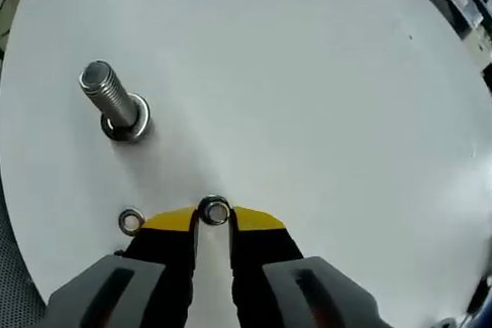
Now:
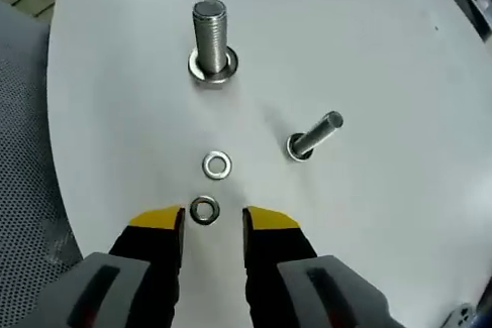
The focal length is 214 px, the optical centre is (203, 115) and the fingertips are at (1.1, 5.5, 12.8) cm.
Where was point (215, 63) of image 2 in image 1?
[122, 119]
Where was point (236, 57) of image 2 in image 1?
[148, 108]
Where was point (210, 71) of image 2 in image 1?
[119, 125]
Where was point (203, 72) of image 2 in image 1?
[113, 126]
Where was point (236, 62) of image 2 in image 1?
[150, 112]
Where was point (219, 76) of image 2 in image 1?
[130, 130]
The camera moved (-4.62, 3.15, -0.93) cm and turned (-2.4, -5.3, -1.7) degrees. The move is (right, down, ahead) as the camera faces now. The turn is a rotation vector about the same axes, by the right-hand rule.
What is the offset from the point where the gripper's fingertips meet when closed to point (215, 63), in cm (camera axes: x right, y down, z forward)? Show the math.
In image 1: (122, 119)
Lens distortion: small
Without the rotation = (122, 119) rotated by (2.4, 5.3, 1.7) degrees = (144, 108)
Disparity in x = 144 - 215 = -71 px
Pixels from centre = 144 - 203 = -59 px
Depth = (focal length * move right - pixels from centre * move ahead) / disparity = (214 * (-4.62) - (-59) * (-0.93)) / (-71) = (-988.68 - 54.87) / (-71) = -1043.55 / (-71) = 14.7 cm
Right of the camera ~ 0.8 cm
Down from the camera ~ -3.7 cm
From the fingertips = (right, down, depth) - fingertips = (0.8, -3.7, 14.7) - (1.1, 5.5, 12.8) = (-0.3, -9.2, 1.9) cm
Would closing now pinch that exact spot? no
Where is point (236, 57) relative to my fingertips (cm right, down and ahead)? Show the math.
In image 1: (148, 108)
Lens distortion: small
Without the rotation = (148, 108) rotated by (2.4, 5.3, 1.7) degrees = (169, 98)
Disparity in x = 169 - 236 = -67 px
Pixels from centre = 169 - 203 = -34 px
Depth = (focal length * move right - pixels from centre * move ahead) / disparity = (214 * (-4.62) - (-34) * (-0.93)) / (-67) = (-988.68 - 31.62) / (-67) = -1020.3 / (-67) = 15.2 cm
Right of the camera ~ 2.4 cm
Down from the camera ~ -4.3 cm
From the fingertips = (right, down, depth) - fingertips = (2.4, -4.3, 15.2) - (1.1, 5.5, 12.8) = (1.3, -9.8, 2.4) cm
Would closing now pinch that exact spot? no
